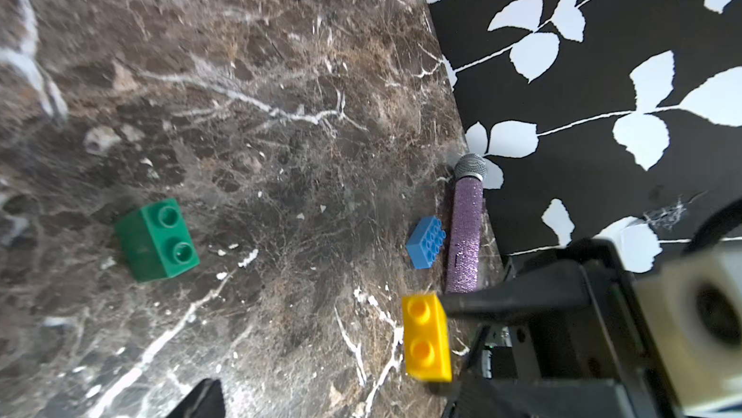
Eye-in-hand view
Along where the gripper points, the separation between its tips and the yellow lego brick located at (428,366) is 3.2 centimetres.
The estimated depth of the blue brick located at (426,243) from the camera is 36.8 centimetres.
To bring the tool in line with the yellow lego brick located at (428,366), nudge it right.
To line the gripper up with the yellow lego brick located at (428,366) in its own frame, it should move 4.0 centimetres to the right and 3.1 centimetres down.
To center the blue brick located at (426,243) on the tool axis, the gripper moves 10.2 centimetres to the right and 11.2 centimetres down.
